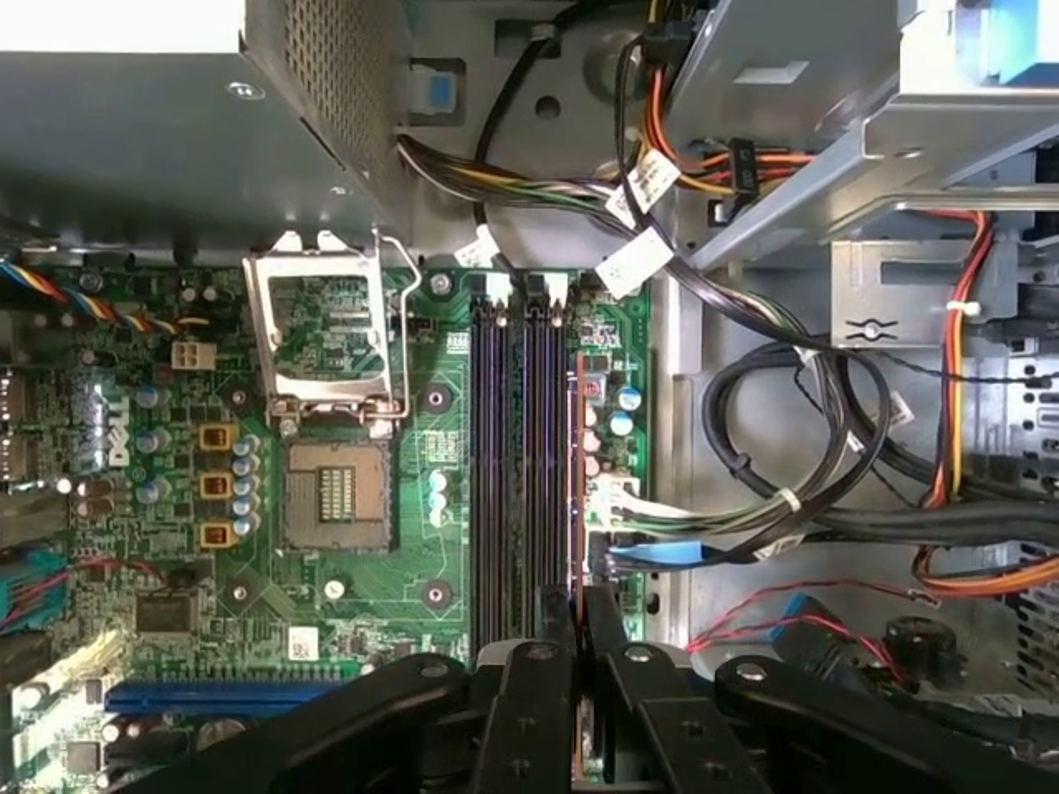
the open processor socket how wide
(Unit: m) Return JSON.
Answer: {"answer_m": 0.04}
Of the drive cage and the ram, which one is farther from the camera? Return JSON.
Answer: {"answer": "ram"}
